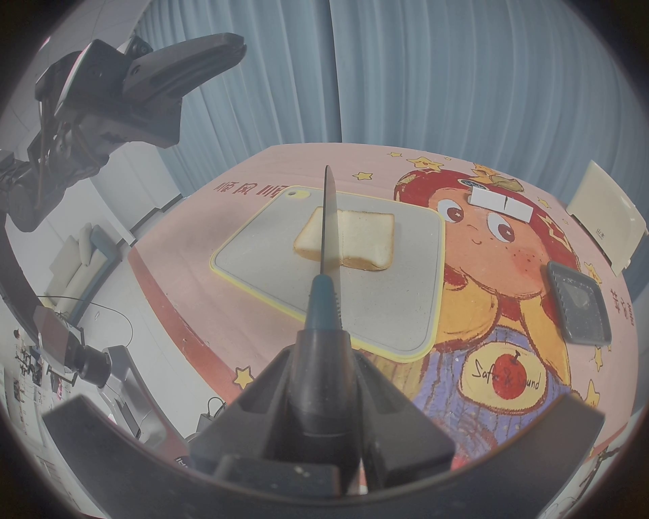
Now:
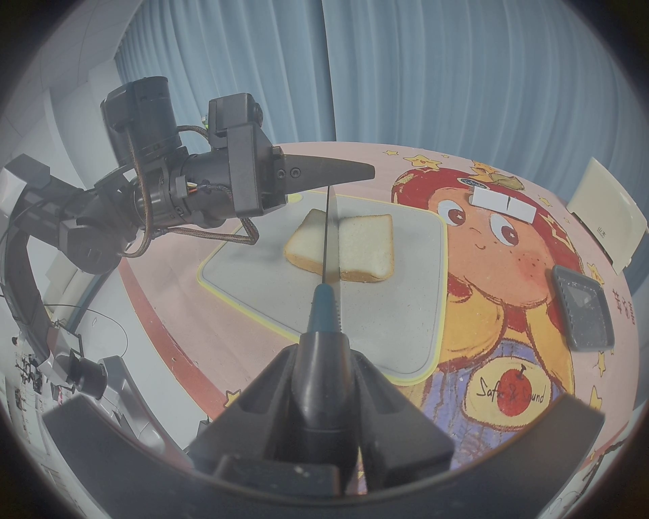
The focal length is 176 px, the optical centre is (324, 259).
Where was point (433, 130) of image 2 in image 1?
[437, 134]
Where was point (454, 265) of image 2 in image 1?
[450, 257]
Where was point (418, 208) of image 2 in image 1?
[419, 206]
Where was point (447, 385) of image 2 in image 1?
[443, 364]
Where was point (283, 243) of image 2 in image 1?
[292, 236]
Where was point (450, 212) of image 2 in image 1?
[449, 210]
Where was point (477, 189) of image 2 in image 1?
[475, 189]
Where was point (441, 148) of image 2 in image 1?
[445, 151]
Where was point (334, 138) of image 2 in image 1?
[339, 139]
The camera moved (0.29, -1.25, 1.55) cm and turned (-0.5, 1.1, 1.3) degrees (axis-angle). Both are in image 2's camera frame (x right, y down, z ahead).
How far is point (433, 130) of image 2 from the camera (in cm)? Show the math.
Match in image 1: (437, 134)
Lens distortion: too large to triangulate
Depth ≈ 64.6 cm
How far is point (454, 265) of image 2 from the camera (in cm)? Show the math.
Match in image 1: (450, 257)
Lens distortion: too large to triangulate
Depth ≈ 15.4 cm
